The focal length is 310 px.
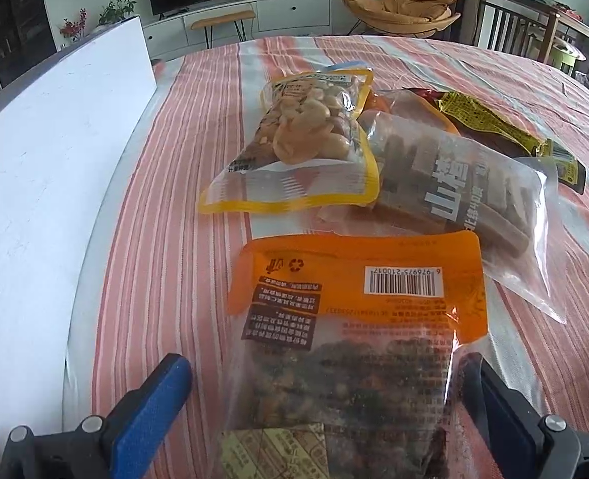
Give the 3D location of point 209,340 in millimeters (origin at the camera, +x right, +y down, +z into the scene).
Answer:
(-35, 40, 117)

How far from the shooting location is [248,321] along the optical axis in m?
0.108

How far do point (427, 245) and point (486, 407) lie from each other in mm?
69

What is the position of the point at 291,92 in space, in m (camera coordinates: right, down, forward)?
(-0.003, -0.097, 0.188)

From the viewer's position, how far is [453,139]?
15.0 centimetres

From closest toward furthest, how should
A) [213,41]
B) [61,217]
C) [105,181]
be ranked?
[61,217]
[105,181]
[213,41]

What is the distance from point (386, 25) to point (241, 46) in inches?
56.88

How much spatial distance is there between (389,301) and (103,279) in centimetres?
14.2

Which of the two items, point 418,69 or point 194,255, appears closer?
point 194,255

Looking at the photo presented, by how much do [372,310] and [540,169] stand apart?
0.158 metres

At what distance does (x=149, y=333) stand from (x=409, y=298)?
0.109 m

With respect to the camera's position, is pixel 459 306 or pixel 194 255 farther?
pixel 194 255

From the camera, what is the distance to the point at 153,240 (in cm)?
15.6

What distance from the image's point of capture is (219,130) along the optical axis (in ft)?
0.733

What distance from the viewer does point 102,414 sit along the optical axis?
0.318 feet

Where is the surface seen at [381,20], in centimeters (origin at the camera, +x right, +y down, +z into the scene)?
(44.0, -122.5, 135.3)

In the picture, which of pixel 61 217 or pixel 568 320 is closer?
pixel 568 320

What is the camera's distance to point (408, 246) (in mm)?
122

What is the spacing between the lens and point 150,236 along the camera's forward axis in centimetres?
15.8

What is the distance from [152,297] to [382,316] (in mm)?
102

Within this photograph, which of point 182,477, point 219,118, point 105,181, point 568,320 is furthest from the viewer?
point 219,118

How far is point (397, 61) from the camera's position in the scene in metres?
0.313

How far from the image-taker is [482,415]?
0.073 metres
